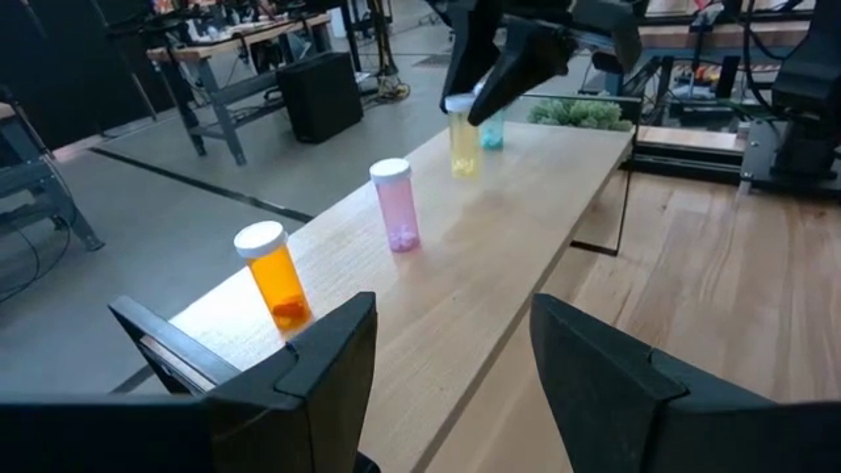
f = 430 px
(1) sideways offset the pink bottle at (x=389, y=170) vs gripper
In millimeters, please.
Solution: Left by 32mm.
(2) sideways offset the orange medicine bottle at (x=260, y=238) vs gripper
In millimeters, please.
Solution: Left by 96mm.
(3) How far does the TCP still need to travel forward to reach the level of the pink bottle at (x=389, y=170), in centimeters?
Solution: Approx. 17.4cm.
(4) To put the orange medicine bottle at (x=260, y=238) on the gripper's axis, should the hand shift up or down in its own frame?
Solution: Down.
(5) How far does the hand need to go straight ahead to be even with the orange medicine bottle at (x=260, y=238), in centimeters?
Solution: Approx. 11.4cm.
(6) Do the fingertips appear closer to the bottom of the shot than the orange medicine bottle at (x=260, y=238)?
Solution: Yes.
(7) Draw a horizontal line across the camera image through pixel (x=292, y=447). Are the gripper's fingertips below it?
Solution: No.
